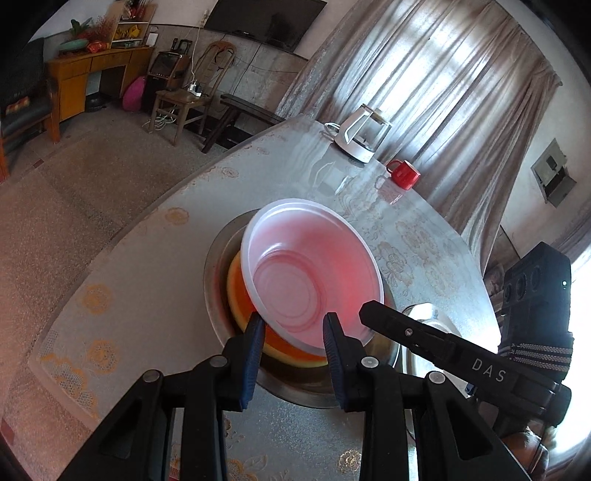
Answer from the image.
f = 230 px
<question>Ranking the kettle and the spot at pixel (289, 90) by distance from the camera, which comes out farther?</question>
<answer>Farther: the spot at pixel (289, 90)</answer>
<question>How far back from the lens is the spot at pixel (449, 183)?</question>
<answer>The spot at pixel (449, 183) sits about 1498mm away.</answer>
<question>depth check: the spot at pixel (454, 237) vs the spot at pixel (257, 347), which is farther</question>
<answer>The spot at pixel (454, 237) is further.</answer>
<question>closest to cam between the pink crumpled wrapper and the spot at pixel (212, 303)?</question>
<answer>I can't spot any pink crumpled wrapper.</answer>
